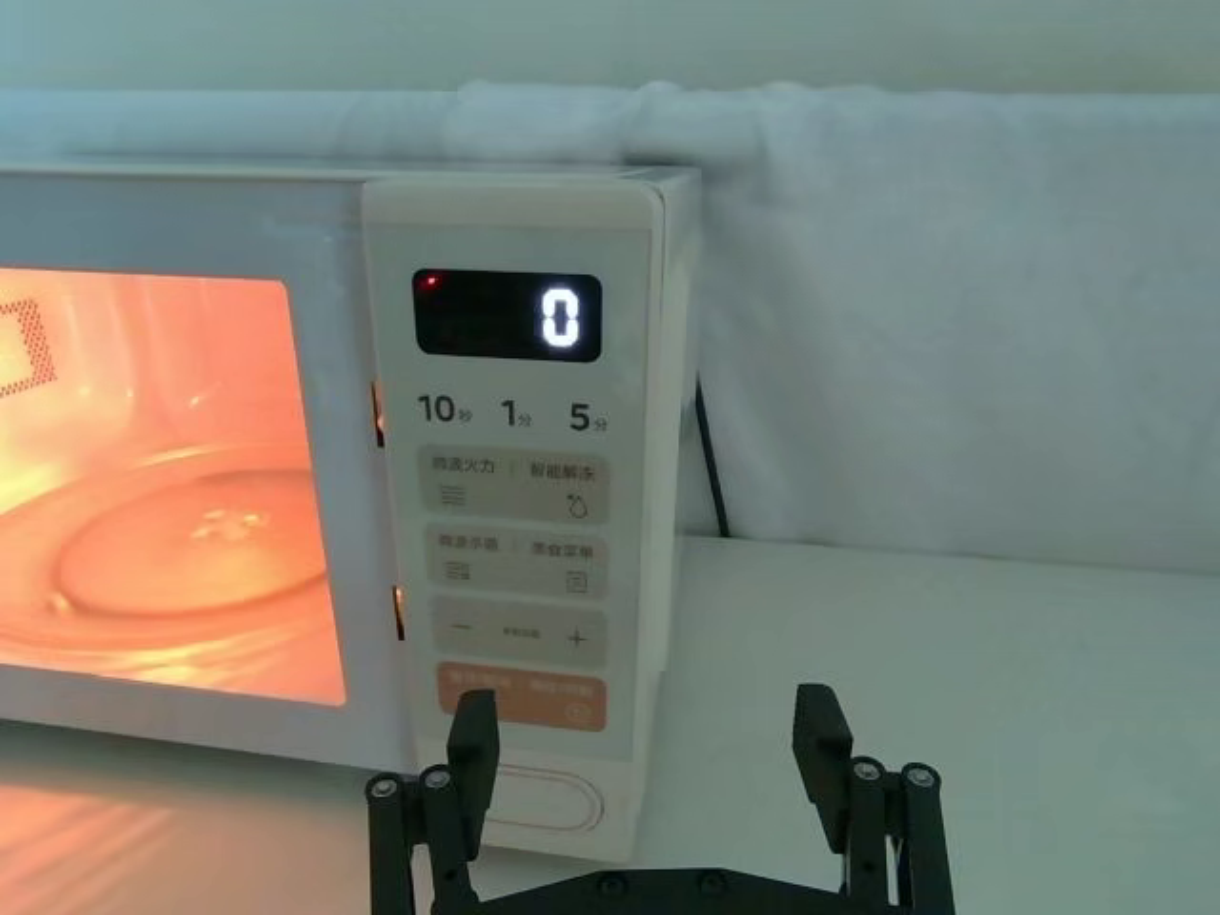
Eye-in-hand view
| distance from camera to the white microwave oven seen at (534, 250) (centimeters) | 19.7 |
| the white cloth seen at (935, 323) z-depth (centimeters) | 46.2 |
